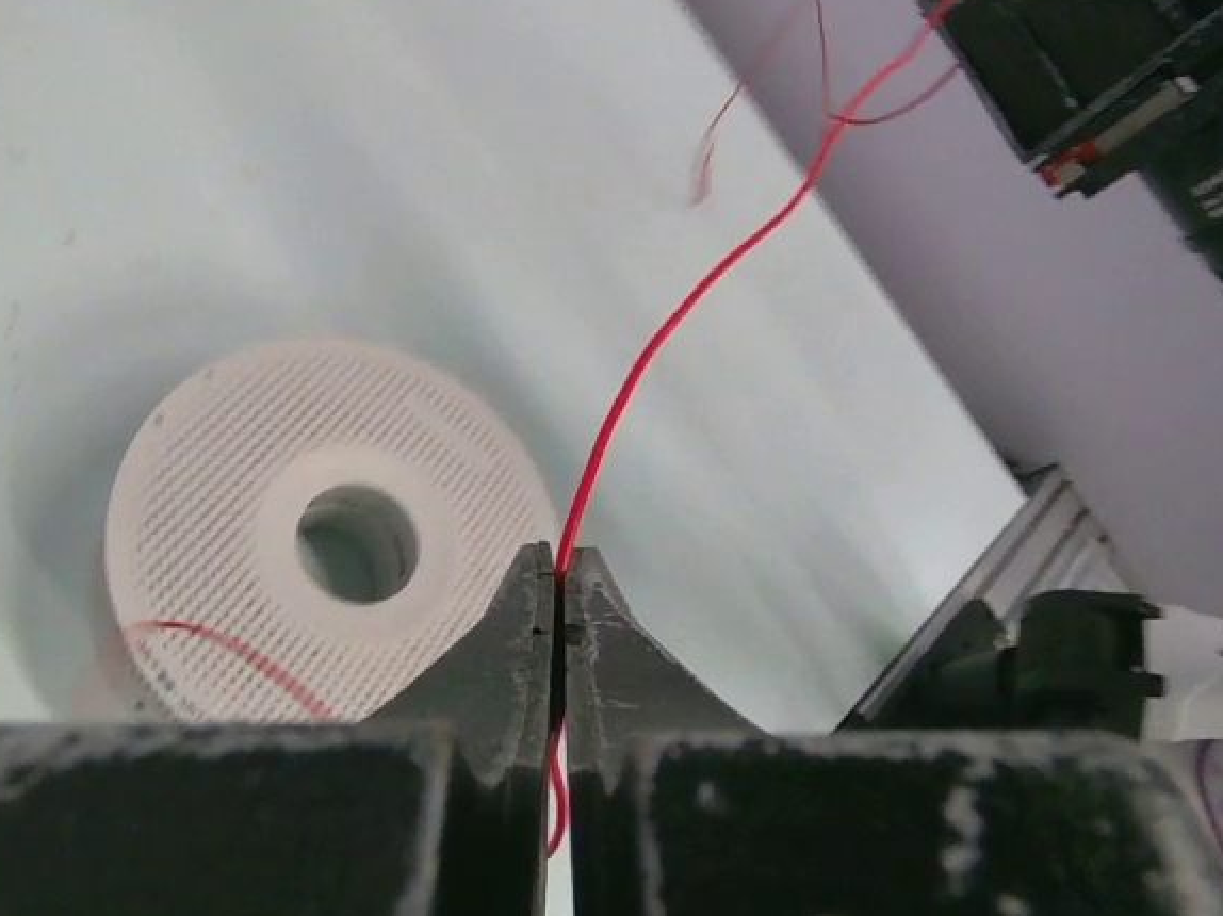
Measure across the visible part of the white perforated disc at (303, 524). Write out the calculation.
True size ≈ 19.1 cm
Opposite edges: (143, 674), (457, 383)
Apparent size = √((457 − 143)² + (674 − 383)²) = 428 px
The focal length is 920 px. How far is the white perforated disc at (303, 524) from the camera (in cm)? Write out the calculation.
Distance = focal length × true size / apparent size = 920 × 19.1 / 428 = 41.1 cm
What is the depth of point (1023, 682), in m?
0.528
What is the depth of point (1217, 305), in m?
0.683
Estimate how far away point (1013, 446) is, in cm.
83.4
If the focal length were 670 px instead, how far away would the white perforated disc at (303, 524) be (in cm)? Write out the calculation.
Distance = focal length × true size / apparent size = 670 × 19.1 / 428 = 29.9 cm
